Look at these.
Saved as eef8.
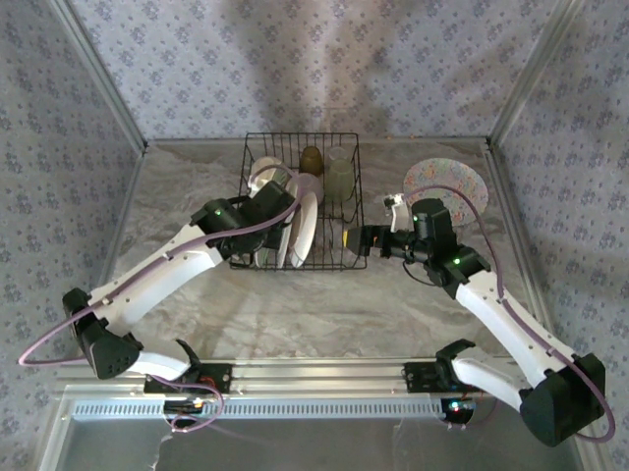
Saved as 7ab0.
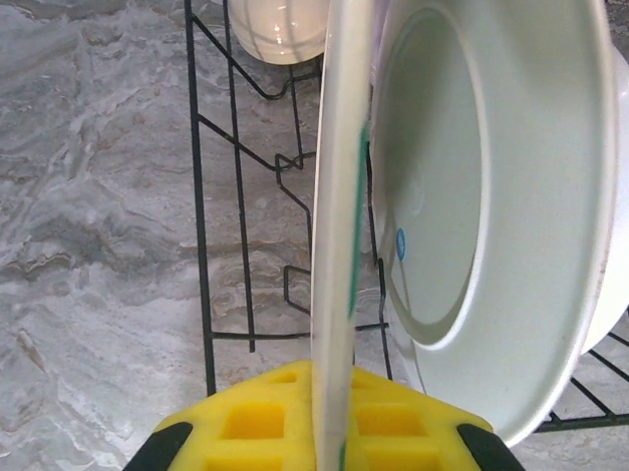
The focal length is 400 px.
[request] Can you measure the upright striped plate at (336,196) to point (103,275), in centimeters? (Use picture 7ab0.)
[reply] Roughly 38.6 cm.
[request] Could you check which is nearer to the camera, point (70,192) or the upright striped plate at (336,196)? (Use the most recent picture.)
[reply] The upright striped plate at (336,196).
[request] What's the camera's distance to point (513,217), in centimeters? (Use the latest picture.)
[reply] Roughly 11.7 cm.
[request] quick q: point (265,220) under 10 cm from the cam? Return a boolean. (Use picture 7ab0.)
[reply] False
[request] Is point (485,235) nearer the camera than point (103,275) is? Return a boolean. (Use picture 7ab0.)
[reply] True
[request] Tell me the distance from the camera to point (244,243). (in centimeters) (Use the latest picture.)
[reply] Roughly 30.0 cm.
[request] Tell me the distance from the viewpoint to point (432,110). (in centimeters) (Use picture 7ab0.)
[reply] Roughly 18.1 cm.
